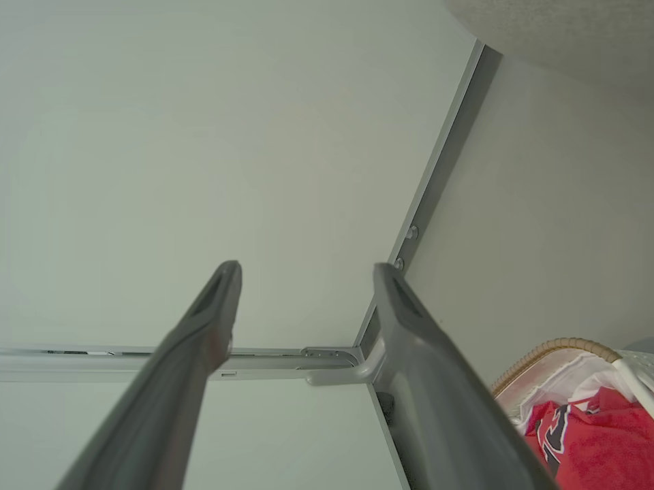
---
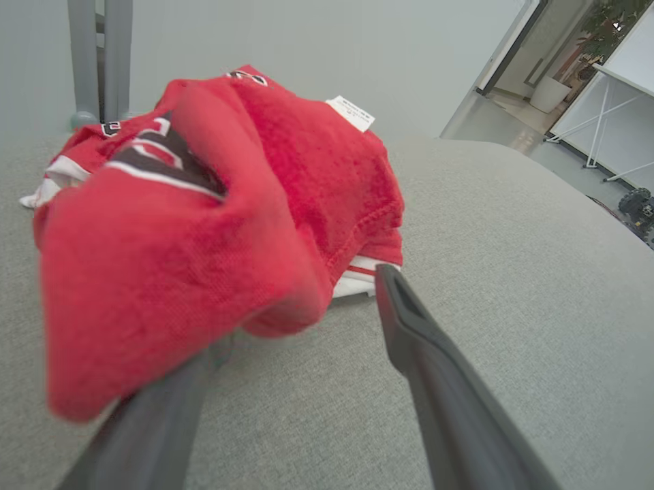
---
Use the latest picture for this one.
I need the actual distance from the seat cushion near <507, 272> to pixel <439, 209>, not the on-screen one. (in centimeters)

9.7

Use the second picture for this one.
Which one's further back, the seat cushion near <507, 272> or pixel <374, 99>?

pixel <374, 99>

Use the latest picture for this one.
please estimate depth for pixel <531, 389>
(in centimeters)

26.2

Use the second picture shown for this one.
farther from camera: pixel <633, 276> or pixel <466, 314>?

pixel <633, 276>

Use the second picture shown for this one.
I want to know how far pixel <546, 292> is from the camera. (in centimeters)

37.1

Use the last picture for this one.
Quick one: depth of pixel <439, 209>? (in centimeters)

40.0

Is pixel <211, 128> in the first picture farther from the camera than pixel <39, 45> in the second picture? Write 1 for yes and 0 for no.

1

